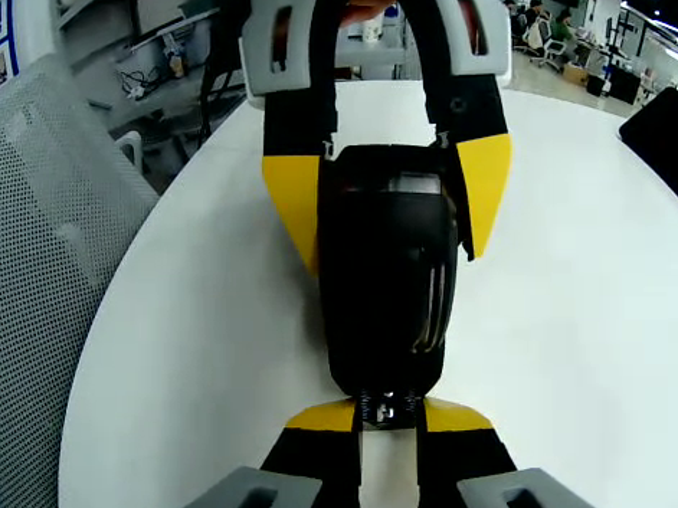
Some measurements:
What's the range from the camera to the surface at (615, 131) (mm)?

I'd say 293 mm.

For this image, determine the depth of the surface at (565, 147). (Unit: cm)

25.4 cm or so.

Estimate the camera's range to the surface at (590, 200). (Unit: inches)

Roughly 7.6 in from the viewpoint.

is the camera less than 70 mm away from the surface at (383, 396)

no

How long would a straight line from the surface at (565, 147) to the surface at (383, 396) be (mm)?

Just about 323 mm.

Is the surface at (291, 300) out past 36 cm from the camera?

no

